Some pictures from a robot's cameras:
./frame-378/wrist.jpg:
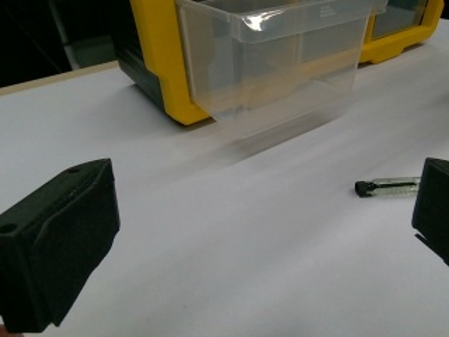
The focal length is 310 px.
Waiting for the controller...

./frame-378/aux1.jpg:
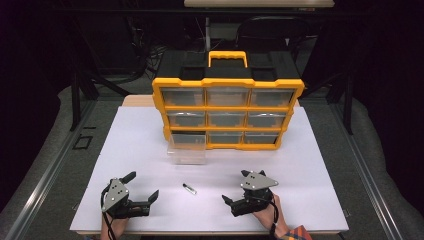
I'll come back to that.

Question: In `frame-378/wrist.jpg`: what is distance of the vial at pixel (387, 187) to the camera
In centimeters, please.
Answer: Its depth is about 19.3 cm.

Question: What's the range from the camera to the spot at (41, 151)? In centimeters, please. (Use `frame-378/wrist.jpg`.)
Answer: The depth is 26.6 cm.

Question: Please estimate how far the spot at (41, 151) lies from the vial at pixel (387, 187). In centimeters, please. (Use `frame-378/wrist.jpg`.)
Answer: I'd say 27.3 cm.

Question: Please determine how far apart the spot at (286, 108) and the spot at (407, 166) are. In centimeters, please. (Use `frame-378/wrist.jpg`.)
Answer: It comes to 9.9 cm.

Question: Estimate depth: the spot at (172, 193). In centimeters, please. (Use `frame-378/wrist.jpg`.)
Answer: Maybe 21.3 cm.

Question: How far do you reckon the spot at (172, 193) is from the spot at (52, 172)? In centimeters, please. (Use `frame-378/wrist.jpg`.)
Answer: Close to 10.1 cm.

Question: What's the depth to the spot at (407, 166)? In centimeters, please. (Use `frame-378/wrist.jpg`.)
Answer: Close to 21.7 cm.

